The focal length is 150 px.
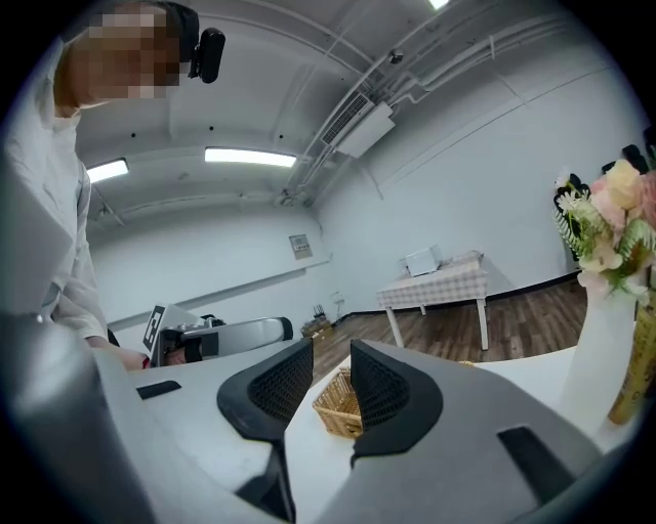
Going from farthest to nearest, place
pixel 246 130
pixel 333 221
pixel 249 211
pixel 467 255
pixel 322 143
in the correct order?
pixel 333 221 > pixel 249 211 > pixel 322 143 > pixel 246 130 > pixel 467 255

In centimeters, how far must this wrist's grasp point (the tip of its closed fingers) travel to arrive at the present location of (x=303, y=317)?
309.7

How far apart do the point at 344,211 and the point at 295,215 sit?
3.824ft

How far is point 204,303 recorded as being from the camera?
6.757 feet

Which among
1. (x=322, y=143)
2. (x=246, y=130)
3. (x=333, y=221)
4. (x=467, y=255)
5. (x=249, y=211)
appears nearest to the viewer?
(x=467, y=255)

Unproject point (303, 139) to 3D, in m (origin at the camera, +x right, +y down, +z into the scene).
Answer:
(-0.410, -2.086, 2.186)

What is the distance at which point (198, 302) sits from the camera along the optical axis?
2005 mm

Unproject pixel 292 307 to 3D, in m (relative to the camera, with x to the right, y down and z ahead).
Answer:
(-0.694, 0.867, 2.909)

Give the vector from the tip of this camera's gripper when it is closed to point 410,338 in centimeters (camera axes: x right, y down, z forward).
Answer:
(101.7, 87.2, 155.7)

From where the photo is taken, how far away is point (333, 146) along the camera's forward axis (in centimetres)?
197.5

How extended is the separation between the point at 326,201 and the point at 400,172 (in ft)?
5.843

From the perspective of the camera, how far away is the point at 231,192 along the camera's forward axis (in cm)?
225.1

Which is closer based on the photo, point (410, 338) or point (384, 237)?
point (410, 338)

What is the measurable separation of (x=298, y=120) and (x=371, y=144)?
3.889ft

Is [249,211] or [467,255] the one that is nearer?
[467,255]

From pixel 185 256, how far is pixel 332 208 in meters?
2.985

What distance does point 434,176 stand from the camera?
1714mm

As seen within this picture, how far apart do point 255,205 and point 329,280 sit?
231.7cm

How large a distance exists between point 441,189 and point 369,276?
6.216ft

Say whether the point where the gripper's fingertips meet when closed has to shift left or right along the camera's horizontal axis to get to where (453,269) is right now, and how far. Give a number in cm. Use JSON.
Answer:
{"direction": "right", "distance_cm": 111.8}

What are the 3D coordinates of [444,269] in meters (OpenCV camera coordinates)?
(1.122, 0.063, 1.292)

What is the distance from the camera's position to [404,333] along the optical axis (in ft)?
6.038

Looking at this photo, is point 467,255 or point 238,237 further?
point 238,237

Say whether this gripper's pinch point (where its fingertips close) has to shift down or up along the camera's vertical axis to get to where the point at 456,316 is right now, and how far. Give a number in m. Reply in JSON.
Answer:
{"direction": "down", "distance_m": 0.631}

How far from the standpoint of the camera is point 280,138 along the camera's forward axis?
2013 mm

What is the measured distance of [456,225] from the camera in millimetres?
1645

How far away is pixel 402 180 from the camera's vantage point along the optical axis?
2072 millimetres
